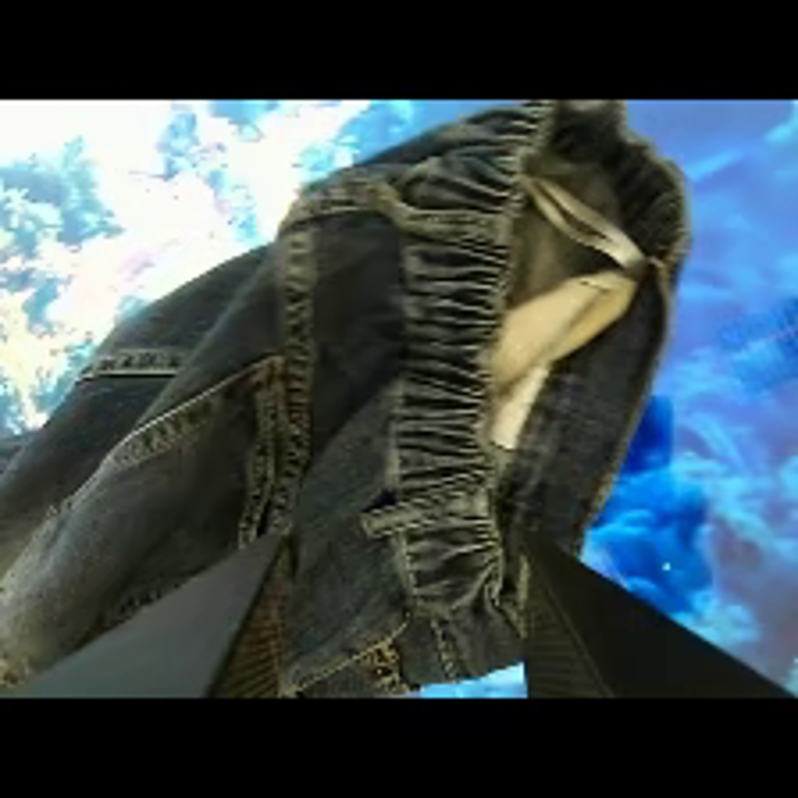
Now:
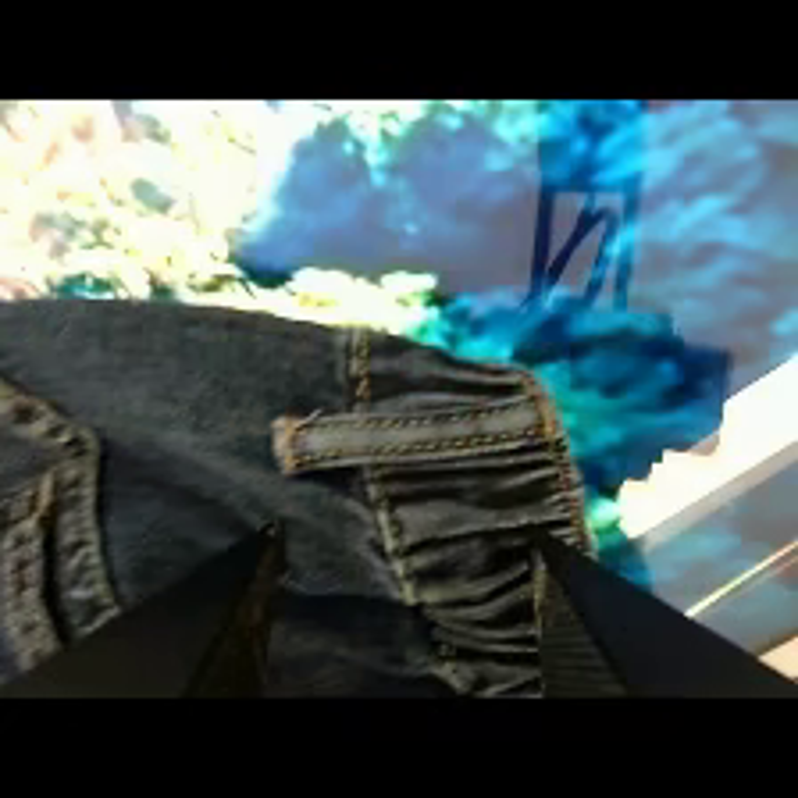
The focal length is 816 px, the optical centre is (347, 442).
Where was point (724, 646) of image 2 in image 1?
on the gripper
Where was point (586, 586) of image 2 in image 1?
on the gripper
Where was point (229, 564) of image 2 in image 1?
on the gripper
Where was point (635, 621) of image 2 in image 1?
on the gripper
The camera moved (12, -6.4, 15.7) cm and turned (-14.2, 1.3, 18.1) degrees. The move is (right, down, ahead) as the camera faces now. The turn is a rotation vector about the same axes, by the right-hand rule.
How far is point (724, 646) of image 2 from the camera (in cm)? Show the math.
Match in image 1: it moves with the camera, so can't triangulate
Depth ≈ 11.6 cm
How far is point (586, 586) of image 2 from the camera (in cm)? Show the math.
Match in image 1: it moves with the camera, so can't triangulate
Depth ≈ 14.0 cm
